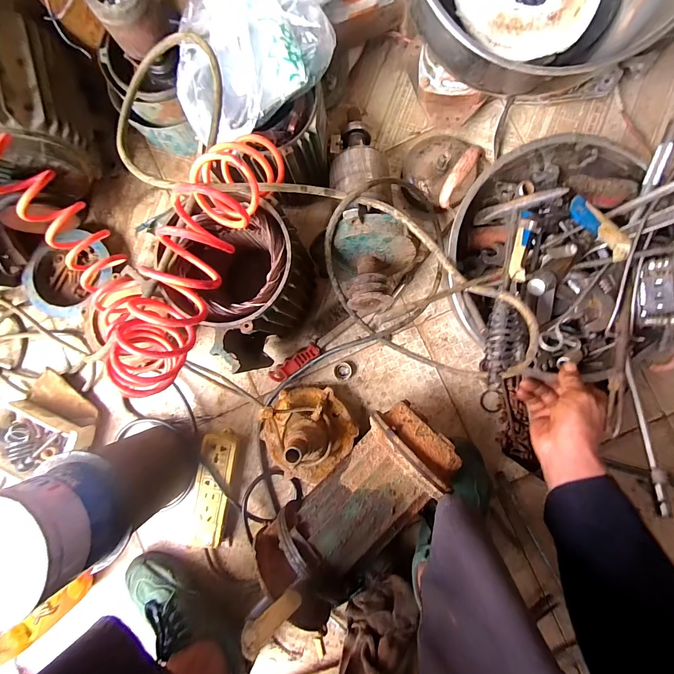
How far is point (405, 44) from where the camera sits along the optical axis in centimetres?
58.6

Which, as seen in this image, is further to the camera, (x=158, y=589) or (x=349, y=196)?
(x=158, y=589)

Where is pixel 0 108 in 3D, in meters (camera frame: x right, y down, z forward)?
(-0.459, -0.311, 0.456)

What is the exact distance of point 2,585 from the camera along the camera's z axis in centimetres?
73.8

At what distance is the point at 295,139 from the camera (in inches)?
17.78

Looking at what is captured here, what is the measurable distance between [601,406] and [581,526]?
0.133 m

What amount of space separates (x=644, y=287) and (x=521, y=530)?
1.380ft

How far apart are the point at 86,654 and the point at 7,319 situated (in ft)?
1.836

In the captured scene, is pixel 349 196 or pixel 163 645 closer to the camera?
pixel 349 196

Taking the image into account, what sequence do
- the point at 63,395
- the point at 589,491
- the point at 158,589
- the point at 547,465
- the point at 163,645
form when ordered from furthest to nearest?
the point at 63,395 → the point at 158,589 → the point at 163,645 → the point at 547,465 → the point at 589,491

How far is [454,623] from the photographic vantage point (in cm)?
30.5

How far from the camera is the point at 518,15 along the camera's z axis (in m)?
0.419

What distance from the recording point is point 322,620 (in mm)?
459

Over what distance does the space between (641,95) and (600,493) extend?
2.217ft

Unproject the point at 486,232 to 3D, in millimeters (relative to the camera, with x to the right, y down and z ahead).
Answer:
(221, -154, 494)

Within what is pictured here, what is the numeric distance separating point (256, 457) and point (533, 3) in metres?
0.772

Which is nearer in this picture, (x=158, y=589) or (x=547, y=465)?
(x=547, y=465)

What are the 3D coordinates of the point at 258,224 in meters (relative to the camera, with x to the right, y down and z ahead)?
(-0.097, -0.139, 0.414)

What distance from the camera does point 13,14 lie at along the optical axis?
493 millimetres

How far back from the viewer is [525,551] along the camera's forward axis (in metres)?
0.561

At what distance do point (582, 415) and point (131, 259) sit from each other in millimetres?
754

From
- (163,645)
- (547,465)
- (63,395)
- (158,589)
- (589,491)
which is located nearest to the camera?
(589,491)

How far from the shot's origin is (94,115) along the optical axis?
0.605 meters
